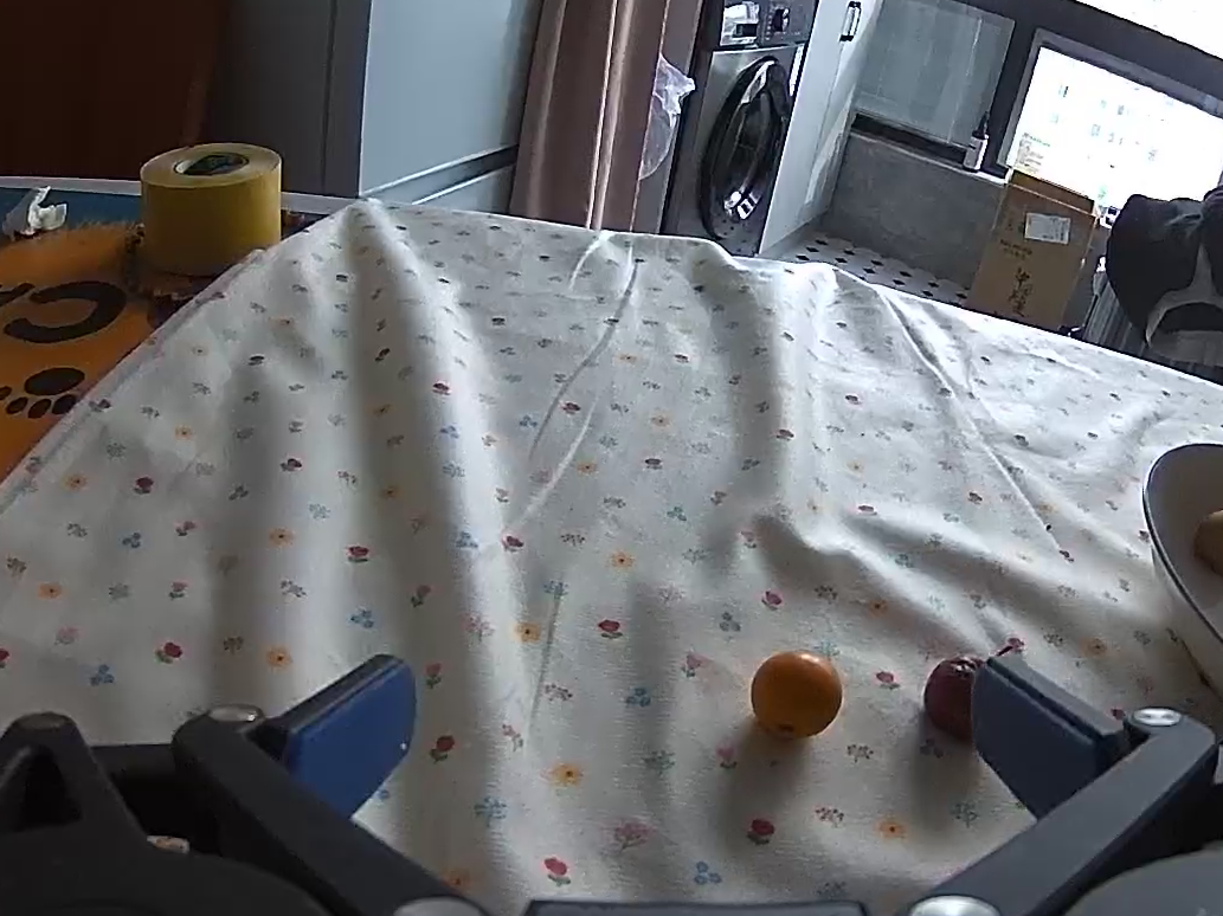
Which direction should the small orange seen at column 795, row 688 be nudged, left or right, to bring it sideways toward the yellow tape roll in the picture? Format: JSON
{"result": "left"}

A tight bounding box around the yellow tape roll must grow to also include the small orange seen at column 795, row 688. Which side edge has to be pushed outward, the right or left one? Format: JSON
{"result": "right"}

